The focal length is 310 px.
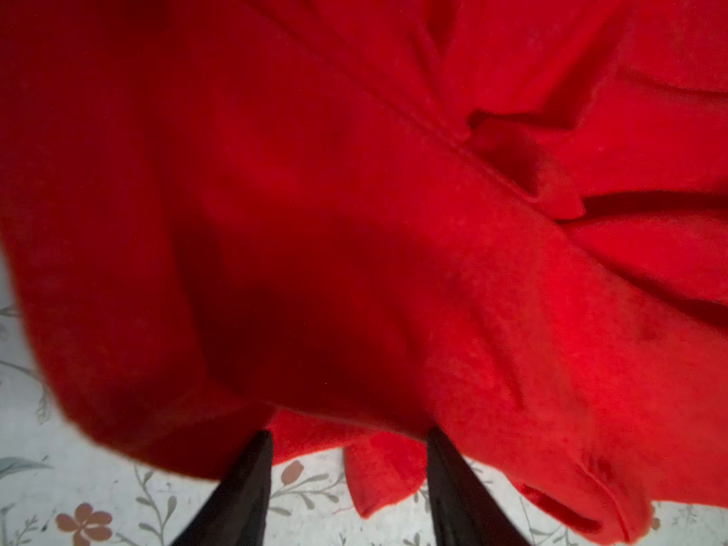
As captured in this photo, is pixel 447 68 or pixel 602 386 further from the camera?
pixel 602 386

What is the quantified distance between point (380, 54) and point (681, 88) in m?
0.13

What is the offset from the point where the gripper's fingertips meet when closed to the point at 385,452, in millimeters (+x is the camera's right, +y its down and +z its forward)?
(15, 22, 40)

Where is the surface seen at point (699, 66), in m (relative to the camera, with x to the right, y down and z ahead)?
(0.134, -0.078, 0.131)

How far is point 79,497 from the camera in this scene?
114 millimetres

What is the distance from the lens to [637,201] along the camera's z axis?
133mm

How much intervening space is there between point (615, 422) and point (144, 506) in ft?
0.68

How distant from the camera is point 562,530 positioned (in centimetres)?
16.8

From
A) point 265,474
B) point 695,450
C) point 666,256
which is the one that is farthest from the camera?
point 695,450

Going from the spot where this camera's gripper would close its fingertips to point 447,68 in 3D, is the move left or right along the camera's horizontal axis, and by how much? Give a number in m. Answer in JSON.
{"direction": "right", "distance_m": 0.033}

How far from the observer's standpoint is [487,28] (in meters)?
0.10

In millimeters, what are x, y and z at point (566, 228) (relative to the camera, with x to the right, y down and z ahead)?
(78, -16, 123)

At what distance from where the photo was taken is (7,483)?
0.11 metres

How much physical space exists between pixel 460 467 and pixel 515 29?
125mm

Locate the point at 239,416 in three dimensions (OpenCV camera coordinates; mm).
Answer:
(-42, 45, 101)

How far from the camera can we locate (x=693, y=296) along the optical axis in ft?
0.48

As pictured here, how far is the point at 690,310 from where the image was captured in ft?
0.47

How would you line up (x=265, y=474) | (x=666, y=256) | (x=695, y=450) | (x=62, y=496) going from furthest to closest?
(x=695, y=450) > (x=666, y=256) > (x=62, y=496) > (x=265, y=474)

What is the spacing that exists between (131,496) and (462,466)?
0.13 m

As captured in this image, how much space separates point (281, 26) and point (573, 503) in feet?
0.69

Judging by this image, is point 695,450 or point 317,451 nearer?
point 317,451

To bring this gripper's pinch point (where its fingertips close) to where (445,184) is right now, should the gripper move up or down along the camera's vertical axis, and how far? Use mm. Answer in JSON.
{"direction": "up", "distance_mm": 78}

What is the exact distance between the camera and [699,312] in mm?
145

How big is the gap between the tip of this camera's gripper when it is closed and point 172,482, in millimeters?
83

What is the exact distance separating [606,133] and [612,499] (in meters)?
0.15

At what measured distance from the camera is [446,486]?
7.7 centimetres
